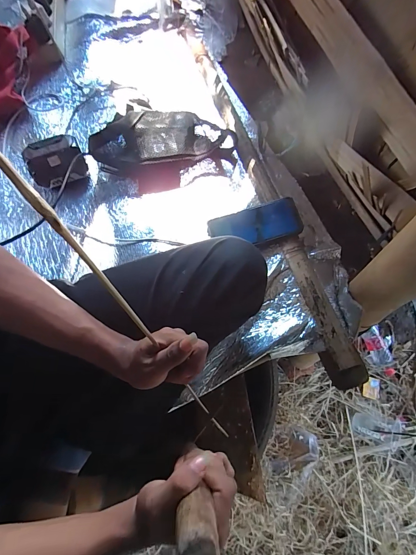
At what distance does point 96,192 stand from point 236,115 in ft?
1.19

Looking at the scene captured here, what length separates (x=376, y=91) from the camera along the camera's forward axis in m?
0.43

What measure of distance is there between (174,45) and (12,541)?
1002 mm

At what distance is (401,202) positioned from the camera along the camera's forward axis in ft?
1.49

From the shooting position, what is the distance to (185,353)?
0.975 feet

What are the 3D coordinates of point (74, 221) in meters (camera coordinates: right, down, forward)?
(-0.256, -0.106, 0.582)

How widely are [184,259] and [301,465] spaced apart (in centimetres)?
75.5

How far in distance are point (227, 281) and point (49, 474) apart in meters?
0.35

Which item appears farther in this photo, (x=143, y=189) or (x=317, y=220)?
(x=143, y=189)

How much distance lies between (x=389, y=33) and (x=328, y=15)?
0.11 meters

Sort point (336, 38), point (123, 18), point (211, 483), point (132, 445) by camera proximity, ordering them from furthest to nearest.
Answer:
point (123, 18) → point (336, 38) → point (132, 445) → point (211, 483)

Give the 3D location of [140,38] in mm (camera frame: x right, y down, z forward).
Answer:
(-171, -602, 790)

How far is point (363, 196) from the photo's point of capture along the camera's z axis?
51.4 centimetres

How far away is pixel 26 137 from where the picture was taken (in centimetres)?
68.6

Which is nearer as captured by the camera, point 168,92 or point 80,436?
point 80,436

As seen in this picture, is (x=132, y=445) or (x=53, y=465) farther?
(x=132, y=445)

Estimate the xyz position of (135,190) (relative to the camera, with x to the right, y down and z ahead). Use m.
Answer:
(-0.149, -0.176, 0.624)

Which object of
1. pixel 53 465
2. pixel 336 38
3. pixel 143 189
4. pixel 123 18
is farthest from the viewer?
pixel 123 18

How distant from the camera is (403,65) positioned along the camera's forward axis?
456 mm

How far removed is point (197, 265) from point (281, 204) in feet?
0.92

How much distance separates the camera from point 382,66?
0.43m

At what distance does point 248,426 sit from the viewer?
0.57m

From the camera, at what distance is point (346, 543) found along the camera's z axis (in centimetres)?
81.6
